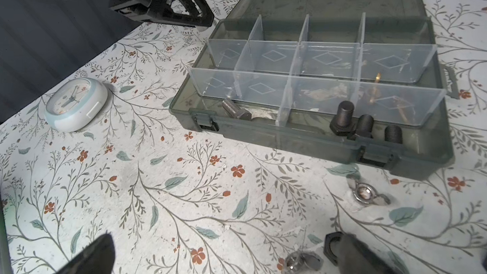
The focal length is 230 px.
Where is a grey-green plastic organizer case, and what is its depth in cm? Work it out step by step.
Pixel: (333, 62)
Edge pixels: (213, 30), (446, 81)
Size in pixels = √((446 − 213)² + (81 − 30)²) = 239 px
Physical size ≈ 30.9 cm
Depth = focal length × physical size / size in pixels = 230 × 30.9 / 239 = 29.7 cm
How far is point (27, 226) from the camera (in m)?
0.307
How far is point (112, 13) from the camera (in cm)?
58.8
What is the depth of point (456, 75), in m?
0.281
